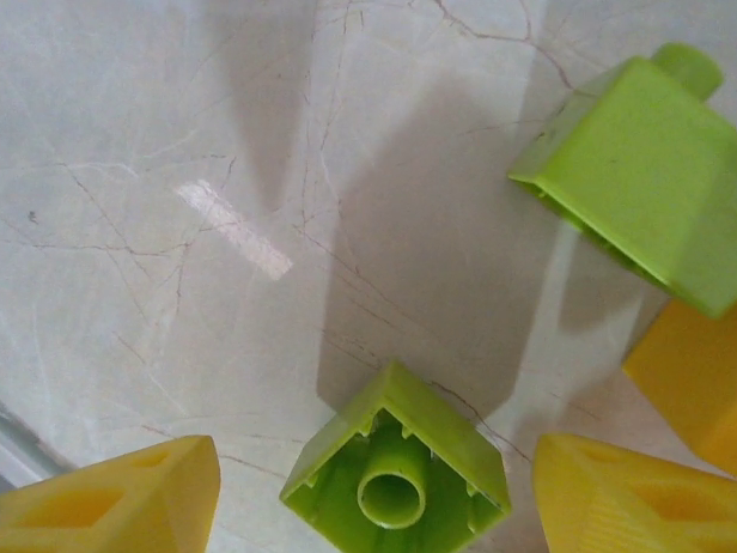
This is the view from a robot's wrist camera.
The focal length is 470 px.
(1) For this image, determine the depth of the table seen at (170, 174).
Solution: Roughly 4.1 inches.
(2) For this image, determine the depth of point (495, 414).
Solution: Roughly 4.1 inches.
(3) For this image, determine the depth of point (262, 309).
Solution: Roughly 4.2 inches.
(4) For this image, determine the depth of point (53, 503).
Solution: Roughly 2.6 inches.
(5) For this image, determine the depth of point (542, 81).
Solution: Roughly 3.5 inches.
